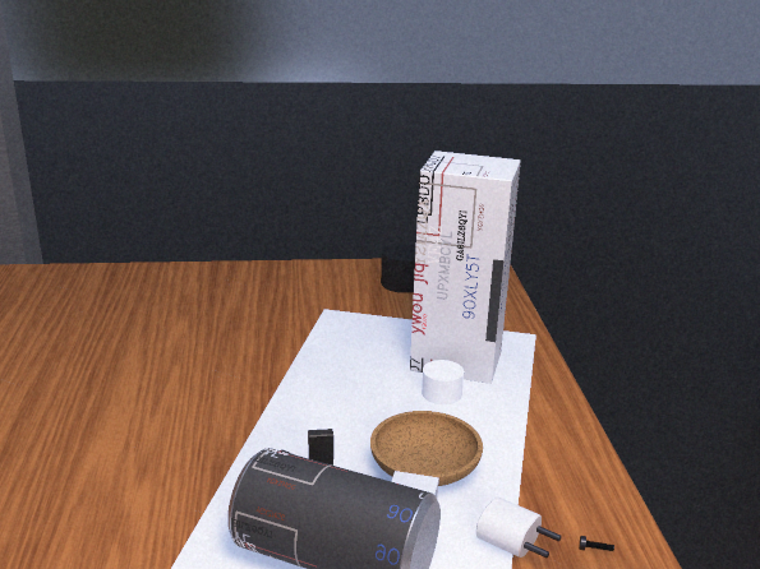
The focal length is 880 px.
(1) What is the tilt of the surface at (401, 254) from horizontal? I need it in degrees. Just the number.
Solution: 1
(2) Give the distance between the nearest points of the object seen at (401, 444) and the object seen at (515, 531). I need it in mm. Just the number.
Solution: 33
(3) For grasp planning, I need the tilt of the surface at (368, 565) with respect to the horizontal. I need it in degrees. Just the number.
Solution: 83
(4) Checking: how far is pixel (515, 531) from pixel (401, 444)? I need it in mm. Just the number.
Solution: 136
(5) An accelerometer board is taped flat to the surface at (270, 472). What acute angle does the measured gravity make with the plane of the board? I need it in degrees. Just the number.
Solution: 74
